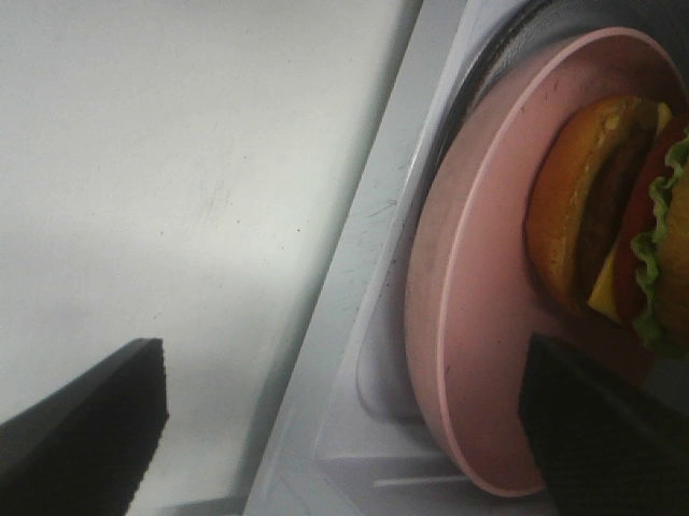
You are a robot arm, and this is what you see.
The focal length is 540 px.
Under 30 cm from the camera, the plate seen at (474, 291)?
Yes.
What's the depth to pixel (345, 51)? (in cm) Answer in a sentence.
Relative to the camera, pixel (345, 51) sits at a depth of 24.0 cm.
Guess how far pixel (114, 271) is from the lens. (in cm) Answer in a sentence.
The camera sees pixel (114, 271) at a depth of 20.1 cm.
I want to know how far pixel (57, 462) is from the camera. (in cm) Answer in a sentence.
The camera sees pixel (57, 462) at a depth of 7.7 cm.
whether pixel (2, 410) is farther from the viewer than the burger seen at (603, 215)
No.
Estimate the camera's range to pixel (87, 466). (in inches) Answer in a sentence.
Looking through the camera, pixel (87, 466) is about 3.4 in away.
